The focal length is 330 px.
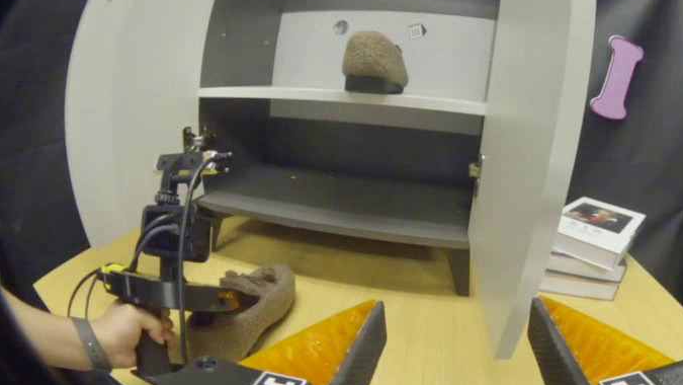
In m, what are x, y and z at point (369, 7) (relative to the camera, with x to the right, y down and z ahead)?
(0.031, -0.510, 0.688)

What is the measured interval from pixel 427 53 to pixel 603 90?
2.423 feet

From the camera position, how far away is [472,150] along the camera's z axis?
0.754 m

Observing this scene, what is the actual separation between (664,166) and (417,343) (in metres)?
1.250

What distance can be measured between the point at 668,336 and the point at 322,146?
3.295 feet

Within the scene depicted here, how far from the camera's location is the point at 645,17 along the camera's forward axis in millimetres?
669

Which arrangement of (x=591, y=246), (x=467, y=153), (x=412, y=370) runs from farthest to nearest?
(x=467, y=153) > (x=591, y=246) > (x=412, y=370)

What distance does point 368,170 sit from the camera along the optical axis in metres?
0.840

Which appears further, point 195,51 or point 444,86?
point 444,86

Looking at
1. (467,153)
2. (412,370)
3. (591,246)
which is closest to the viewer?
(412,370)

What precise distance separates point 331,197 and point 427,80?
0.373 metres

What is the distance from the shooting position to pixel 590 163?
93.2 cm

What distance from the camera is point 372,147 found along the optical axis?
82.2 cm

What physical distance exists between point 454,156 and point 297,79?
17.97 inches

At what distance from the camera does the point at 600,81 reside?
0.821m

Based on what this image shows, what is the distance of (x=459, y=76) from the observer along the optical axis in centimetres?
67.5

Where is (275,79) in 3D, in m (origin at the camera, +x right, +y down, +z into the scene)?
(-0.186, -0.313, 0.781)

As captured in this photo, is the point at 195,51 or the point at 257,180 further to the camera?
the point at 257,180

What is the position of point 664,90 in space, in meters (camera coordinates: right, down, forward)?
(1.200, -0.461, 0.730)

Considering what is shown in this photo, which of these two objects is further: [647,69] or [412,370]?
[647,69]

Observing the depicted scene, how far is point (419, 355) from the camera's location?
0.469m

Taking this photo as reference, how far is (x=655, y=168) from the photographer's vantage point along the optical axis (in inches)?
32.83

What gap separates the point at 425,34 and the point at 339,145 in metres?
0.378
